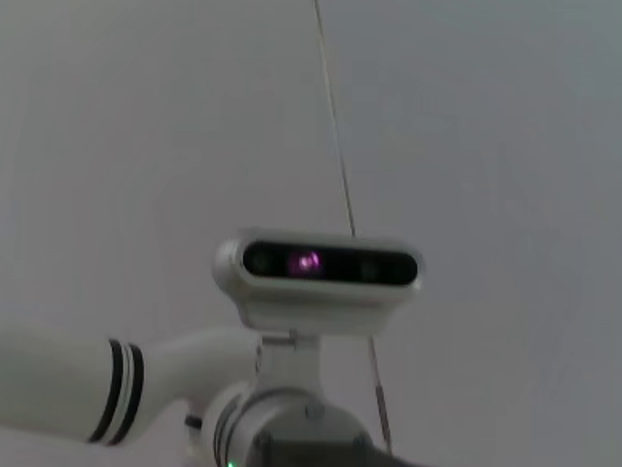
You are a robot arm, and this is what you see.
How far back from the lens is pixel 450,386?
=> Close to 72.7 centimeters.
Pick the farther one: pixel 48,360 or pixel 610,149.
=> The more distant is pixel 610,149.
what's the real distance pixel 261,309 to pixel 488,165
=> Just about 31.2 centimeters.
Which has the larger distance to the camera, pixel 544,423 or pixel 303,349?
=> That would be pixel 544,423.
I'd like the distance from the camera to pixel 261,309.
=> About 47.1 centimeters from the camera.
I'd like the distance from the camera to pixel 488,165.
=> 72.7 centimeters, roughly.
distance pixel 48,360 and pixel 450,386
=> About 35.1 centimeters.
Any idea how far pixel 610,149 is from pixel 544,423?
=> Estimated: 21.0 centimeters.
